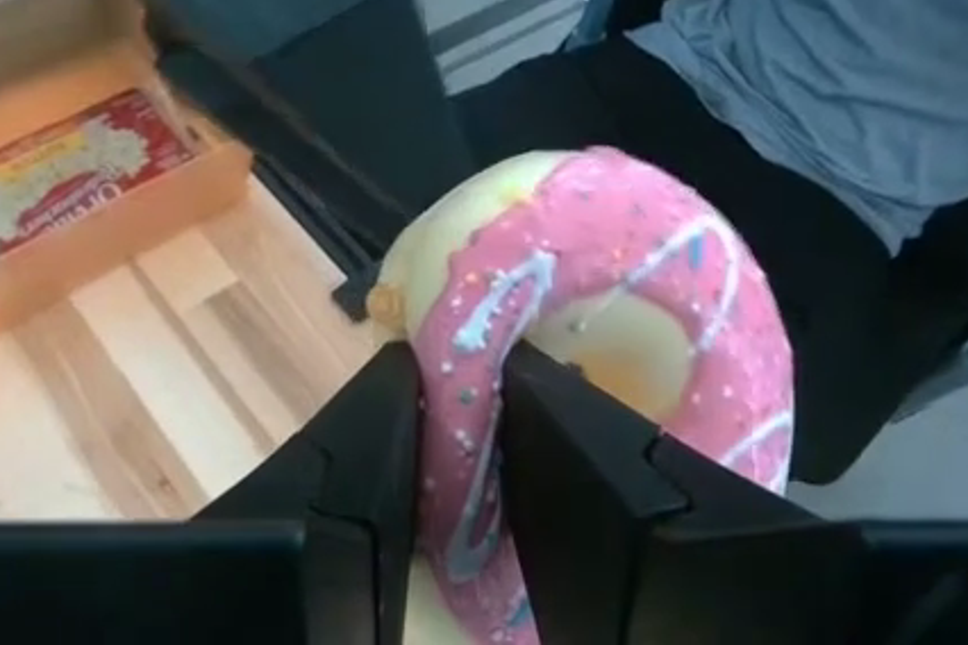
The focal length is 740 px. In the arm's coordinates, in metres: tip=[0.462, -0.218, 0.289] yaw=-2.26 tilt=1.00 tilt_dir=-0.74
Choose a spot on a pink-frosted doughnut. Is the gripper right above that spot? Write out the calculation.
Pink-frosted doughnut: pixel (612, 228)
Where the gripper would land: (461, 371)
Gap right in the picture ≈ 0.019 m
Gap up in the picture ≈ 0.013 m
Picture right, in the arm's axes = (cos(yaw), sin(yaw)) = (cos(-2.26), sin(-2.26)) = (-0.636, -0.772)
Picture up, in the arm's axes = (-sin(yaw), cos(yaw)) = (0.772, -0.636)
Move = gap right · picture right + gap up · picture up = 0.019 · (-0.636, -0.772) + 0.013 · (0.772, -0.636) = (-0.002, -0.023) m
Target = tip + move = (0.462, -0.218) + (-0.002, -0.023) = (0.460, -0.241) m
Length of the move = √((-0.002)² + (-0.023)²) = 0.023 m
Lined up (within 0.02 m)? 0.023 ≥ 0.02, so no
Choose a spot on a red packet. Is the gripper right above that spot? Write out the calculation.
Red packet: pixel (42, 180)
Where the gripper would land: (461, 371)
Gap right in the picture ≈ -0.211 m
Gap up in the picture ≈ 0.260 m
Picture right, in the arm's axes = (cos(yaw), sin(yaw)) = (cos(-2.26), sin(-2.26)) = (-0.636, -0.772)
Picture up, in the arm's axes = (-sin(yaw), cos(yaw)) = (0.772, -0.636)
Move = gap right · picture right + gap up · picture up = -0.211 · (-0.636, -0.772) + 0.260 · (0.772, -0.636) = (0.335, -0.002) m
Target = tip + move = (0.462, -0.218) + (0.335, -0.002) = (0.797, -0.220) m
Length of the move = √(0.335² + (-0.002)²) = 0.335 m
Lined up (within 0.02 m)? 0.335 ≥ 0.02, so no
